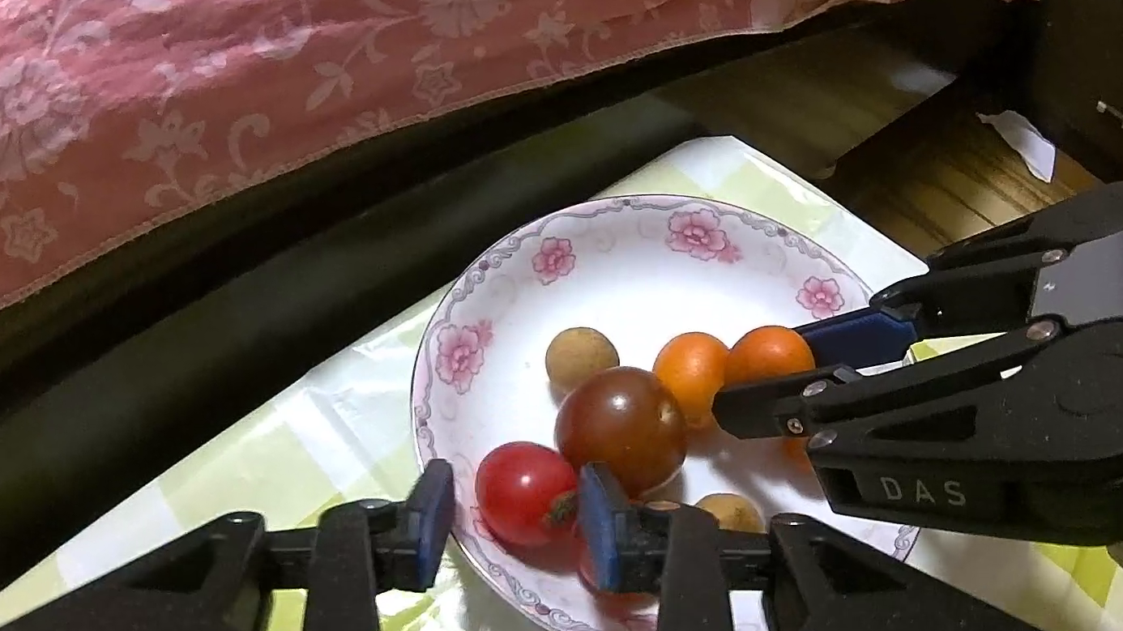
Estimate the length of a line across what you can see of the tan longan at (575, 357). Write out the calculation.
True size ≈ 2.5 cm
Endpoints: (548, 377), (606, 337)
Size in pixels = √((606 - 548)² + (377 - 337)²) = 70 px
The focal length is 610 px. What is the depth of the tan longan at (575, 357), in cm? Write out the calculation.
Distance = focal length · true size / size in pixels = 610 · 2.5 / 70 = 21.8 cm
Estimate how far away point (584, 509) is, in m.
0.137
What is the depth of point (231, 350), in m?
0.218
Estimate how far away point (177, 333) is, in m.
0.198
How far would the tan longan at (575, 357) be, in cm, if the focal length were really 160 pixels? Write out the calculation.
Distance = focal length · true size / size in pixels = 160 · 2.5 / 70 = 5.7 cm
